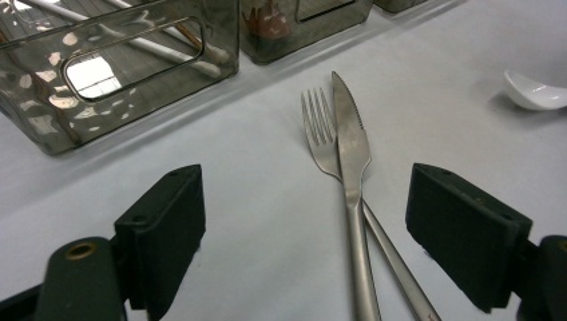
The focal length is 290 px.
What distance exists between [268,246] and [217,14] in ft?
0.494

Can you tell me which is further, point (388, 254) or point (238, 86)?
point (238, 86)

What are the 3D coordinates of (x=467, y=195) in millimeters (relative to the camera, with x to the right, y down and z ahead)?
(48, 9, 76)

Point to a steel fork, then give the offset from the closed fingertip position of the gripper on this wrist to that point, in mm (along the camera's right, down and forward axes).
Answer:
(320,137), offset (18, -25, 104)

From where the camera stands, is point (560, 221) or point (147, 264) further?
point (560, 221)

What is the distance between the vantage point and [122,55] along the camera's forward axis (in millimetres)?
238

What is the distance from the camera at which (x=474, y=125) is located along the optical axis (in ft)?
0.802

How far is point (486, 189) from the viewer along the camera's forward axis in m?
0.209

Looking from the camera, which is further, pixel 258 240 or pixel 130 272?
pixel 258 240

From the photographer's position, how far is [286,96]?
237mm

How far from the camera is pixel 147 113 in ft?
0.676

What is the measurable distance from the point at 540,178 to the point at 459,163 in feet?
0.211

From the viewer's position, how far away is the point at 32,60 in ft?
0.449

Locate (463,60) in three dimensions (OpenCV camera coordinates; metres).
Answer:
(0.185, -0.103, 0.296)

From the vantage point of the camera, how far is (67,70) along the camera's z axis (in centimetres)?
15.1

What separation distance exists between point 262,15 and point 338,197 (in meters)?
0.144

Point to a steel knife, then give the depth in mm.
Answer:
[351, 161], 204 mm

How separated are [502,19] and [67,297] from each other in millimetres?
476

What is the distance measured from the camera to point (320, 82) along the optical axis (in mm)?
252
